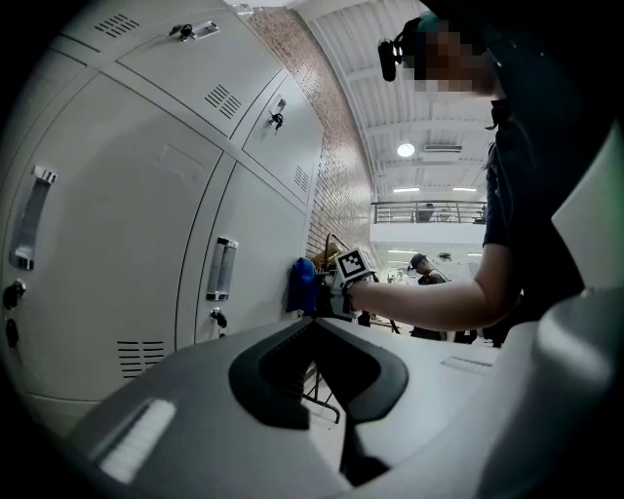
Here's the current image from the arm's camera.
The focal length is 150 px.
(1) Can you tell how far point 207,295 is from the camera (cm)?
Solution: The depth is 20.1 centimetres.
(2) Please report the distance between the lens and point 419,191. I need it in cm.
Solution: The camera is 441.1 centimetres from point 419,191.
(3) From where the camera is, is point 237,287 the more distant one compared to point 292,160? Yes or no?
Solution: No
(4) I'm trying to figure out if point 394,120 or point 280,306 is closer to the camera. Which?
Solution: Point 280,306 is closest.
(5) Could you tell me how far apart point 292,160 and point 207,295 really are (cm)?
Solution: approx 39.7 centimetres
